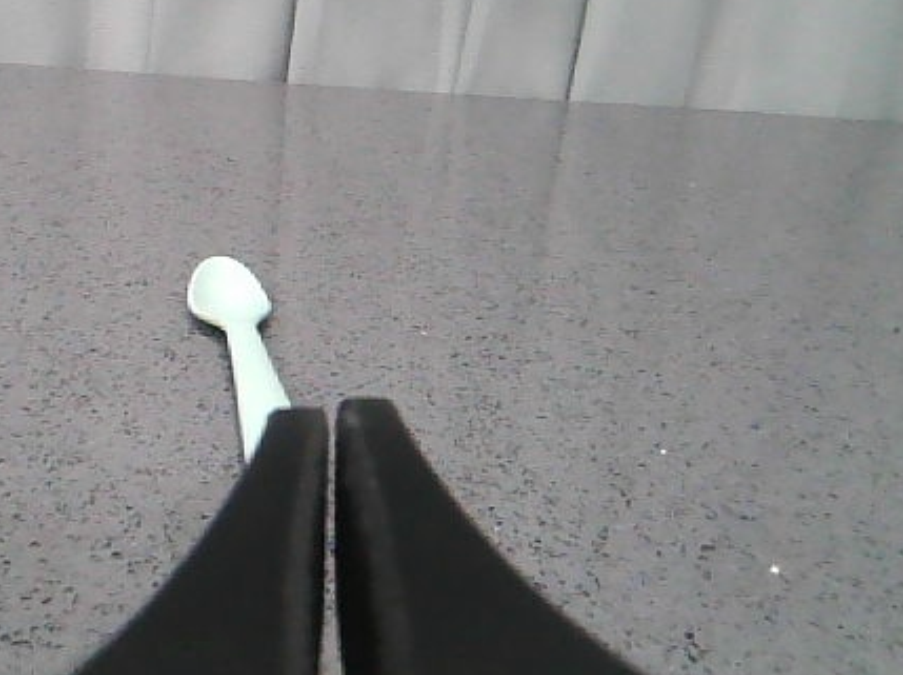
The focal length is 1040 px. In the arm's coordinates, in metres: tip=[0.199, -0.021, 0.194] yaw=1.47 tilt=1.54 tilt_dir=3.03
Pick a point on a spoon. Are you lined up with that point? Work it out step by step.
Spoon: at (228, 297)
Where the gripper would land if lowered straight down: below the picture
Error right in the picture ≈ -0.017 m
Error up in the picture ≈ 0.267 m
Picture right, in the arm's axes = (cos(yaw), sin(yaw)) = (cos(1.47), sin(1.47)) = (0.101, 0.995)
Picture up, in the arm's axes = (-sin(yaw), cos(yaw)) = (-0.995, 0.101)
Move = error right × picture right + error up × picture up = -0.017 × (0.101, 0.995) + 0.267 × (-0.995, 0.101) = (-0.267, 0.010) m
Goal = tip + move = (0.199, -0.021) + (-0.267, 0.010) = (-0.068, -0.011) m
Distance to move = √((-0.267)² + 0.010²) = 0.267 m
Lined up (within 0.02 m)? 0.267 ≥ 0.02, so no
